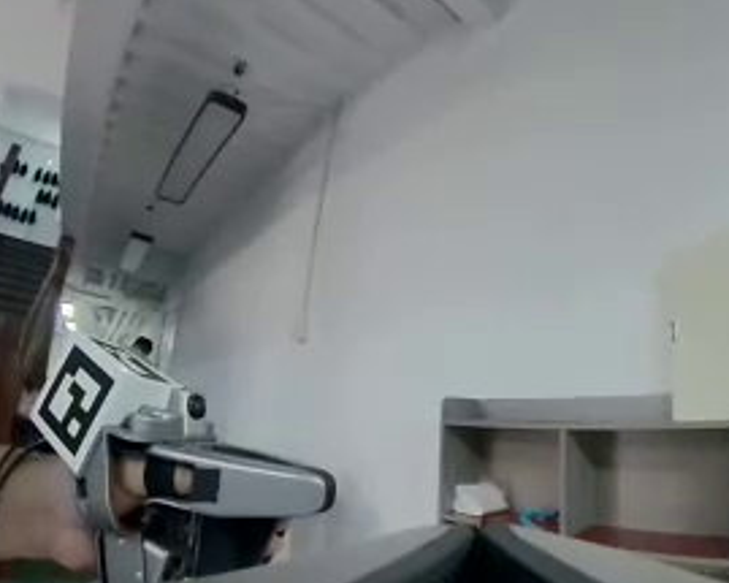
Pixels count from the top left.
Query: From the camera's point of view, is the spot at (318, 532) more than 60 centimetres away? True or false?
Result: true
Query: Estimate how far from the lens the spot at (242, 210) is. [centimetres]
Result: 331.5 centimetres
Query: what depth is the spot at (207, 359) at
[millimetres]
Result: 3104 millimetres
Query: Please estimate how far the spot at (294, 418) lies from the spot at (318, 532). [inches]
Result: 19.5 inches
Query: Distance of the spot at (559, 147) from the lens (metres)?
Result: 0.983 metres
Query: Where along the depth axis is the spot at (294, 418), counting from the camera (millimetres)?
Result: 1765 millimetres
